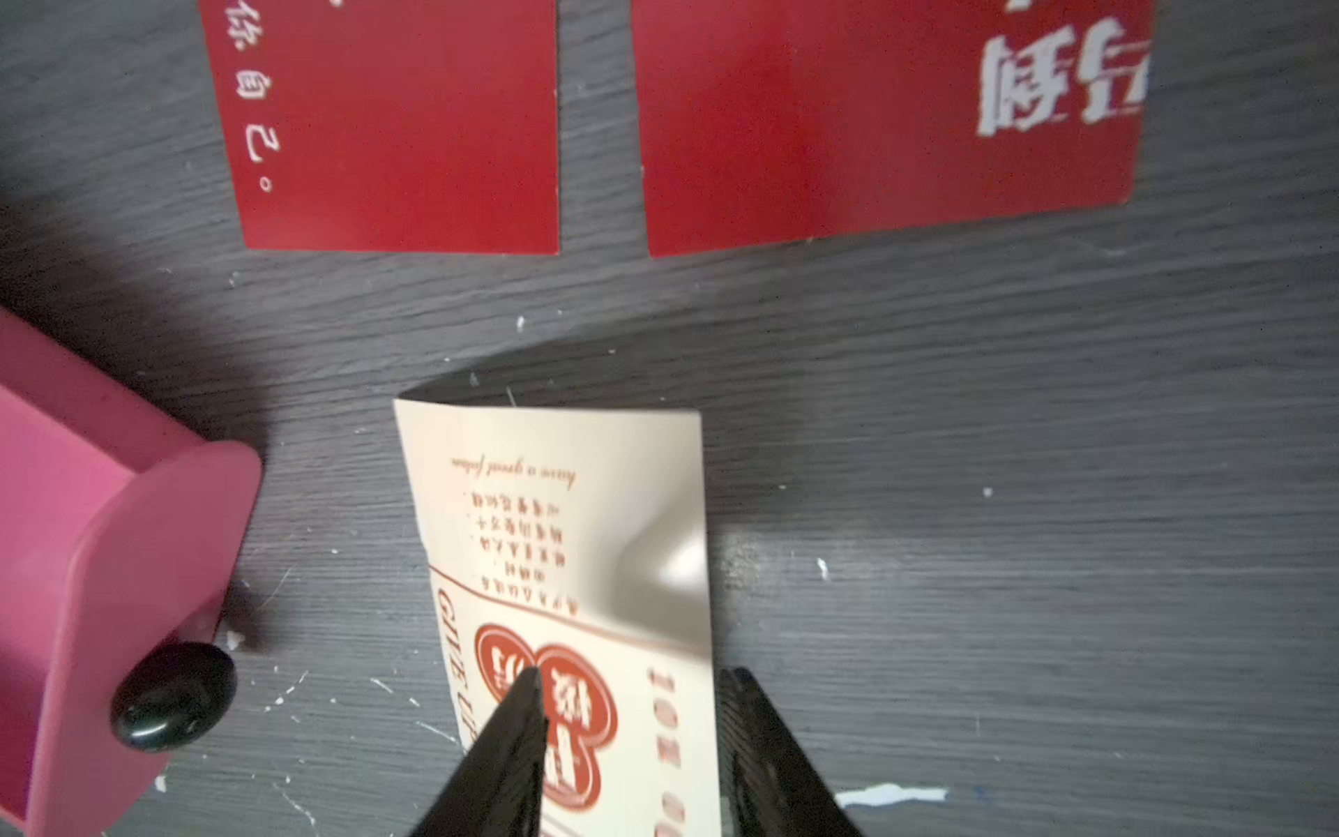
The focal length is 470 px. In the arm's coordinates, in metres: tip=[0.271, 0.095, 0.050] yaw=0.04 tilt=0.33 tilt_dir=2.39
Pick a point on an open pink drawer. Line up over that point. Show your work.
Open pink drawer: pixel (109, 543)
Where the gripper would land: (683, 582)
Offset right in the picture ≈ -0.144 m
Offset up in the picture ≈ 0.014 m
Picture right, in the arm's axes = (cos(yaw), sin(yaw)) = (cos(0.04), sin(0.04)) = (0.999, 0.040)
Picture up, in the arm's axes = (-sin(yaw), cos(yaw)) = (-0.040, 0.999)
Move = offset right · picture right + offset up · picture up = -0.144 · (0.999, 0.040) + 0.014 · (-0.040, 0.999) = (-0.144, 0.008) m
Target = tip + move = (0.271, 0.095) + (-0.144, 0.008) = (0.127, 0.103) m
Length of the move = √((-0.144)² + 0.008²) = 0.144 m
Lined up already (within 0.02 m)? 0.144 ≥ 0.02, so no
